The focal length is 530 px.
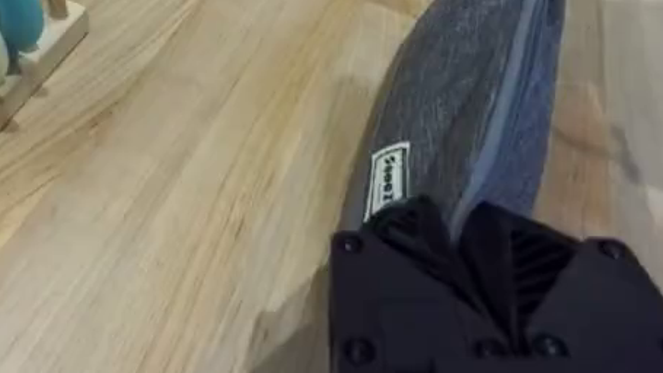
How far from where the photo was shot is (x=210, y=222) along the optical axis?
24.2 cm

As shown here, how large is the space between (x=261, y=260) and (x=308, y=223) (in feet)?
0.10

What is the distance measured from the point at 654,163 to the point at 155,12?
32.9cm

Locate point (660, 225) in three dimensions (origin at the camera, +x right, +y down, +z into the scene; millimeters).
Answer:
(197, 23, 324)

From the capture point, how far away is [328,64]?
317mm

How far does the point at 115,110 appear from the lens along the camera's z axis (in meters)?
0.26

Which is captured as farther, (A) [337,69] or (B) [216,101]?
(A) [337,69]

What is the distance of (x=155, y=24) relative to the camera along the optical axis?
29.7 centimetres

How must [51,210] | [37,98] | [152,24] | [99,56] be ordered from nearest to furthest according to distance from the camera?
[51,210]
[37,98]
[99,56]
[152,24]

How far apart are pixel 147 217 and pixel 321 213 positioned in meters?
0.08

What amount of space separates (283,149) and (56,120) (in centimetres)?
11.0

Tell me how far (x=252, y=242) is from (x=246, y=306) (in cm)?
3.0

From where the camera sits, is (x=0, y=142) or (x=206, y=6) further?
(x=206, y=6)

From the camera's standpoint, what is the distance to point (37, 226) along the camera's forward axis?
21.9 centimetres

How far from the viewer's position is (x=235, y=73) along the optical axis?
0.29 metres

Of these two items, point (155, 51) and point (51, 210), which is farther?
point (155, 51)

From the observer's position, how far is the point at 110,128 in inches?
9.98

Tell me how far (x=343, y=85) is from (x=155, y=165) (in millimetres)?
121

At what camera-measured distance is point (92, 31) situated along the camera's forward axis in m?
0.28

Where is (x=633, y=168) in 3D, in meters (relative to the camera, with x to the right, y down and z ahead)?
(0.192, -0.012, 0.344)

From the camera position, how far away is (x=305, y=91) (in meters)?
0.30

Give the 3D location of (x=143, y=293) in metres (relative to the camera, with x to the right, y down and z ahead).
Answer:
(-0.077, 0.044, 0.218)

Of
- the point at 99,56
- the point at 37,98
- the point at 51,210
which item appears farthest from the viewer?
the point at 99,56
